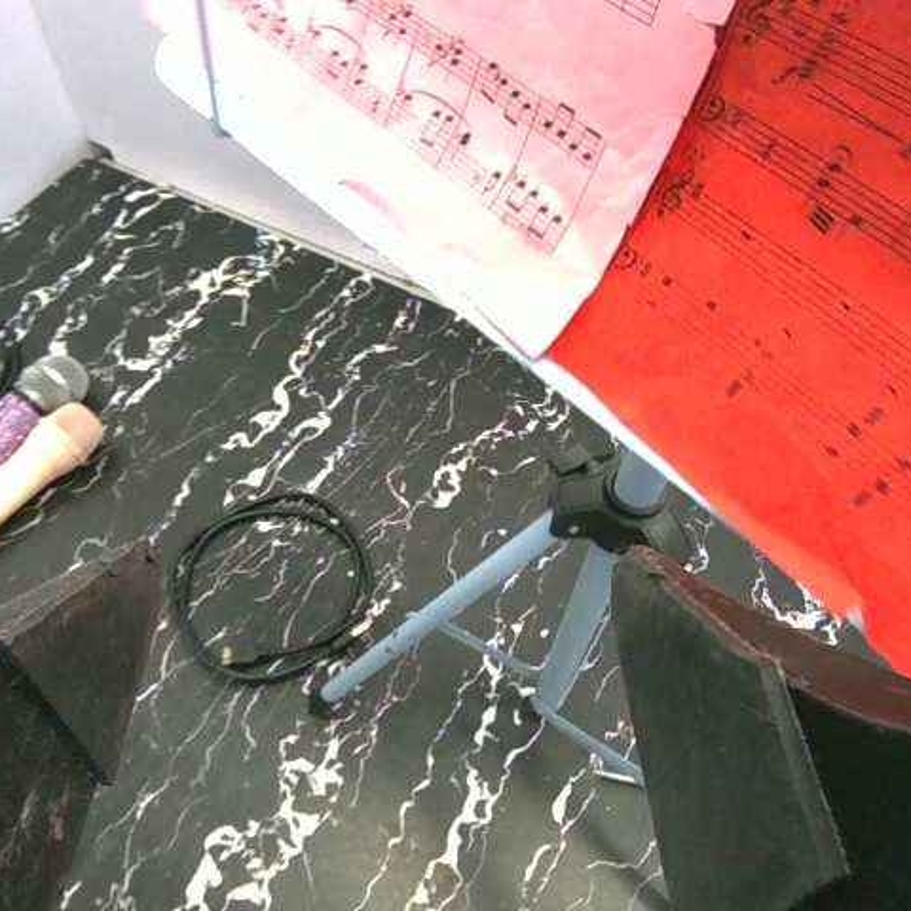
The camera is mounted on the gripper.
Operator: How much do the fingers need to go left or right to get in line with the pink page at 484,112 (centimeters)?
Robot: For the fingers to line up with the pink page at 484,112, the hand should shift 2.4 cm right.
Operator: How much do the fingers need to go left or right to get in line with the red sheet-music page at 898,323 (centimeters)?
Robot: For the fingers to line up with the red sheet-music page at 898,323, the hand should shift 9.6 cm right.
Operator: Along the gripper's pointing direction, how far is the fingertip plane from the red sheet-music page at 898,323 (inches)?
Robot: Along where the gripper points, the separation between its tips and the red sheet-music page at 898,323 is 1.3 in.
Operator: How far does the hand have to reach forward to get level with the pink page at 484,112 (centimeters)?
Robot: In the pointing direction, the distance still to close between the jaws and the pink page at 484,112 is 11.0 cm.
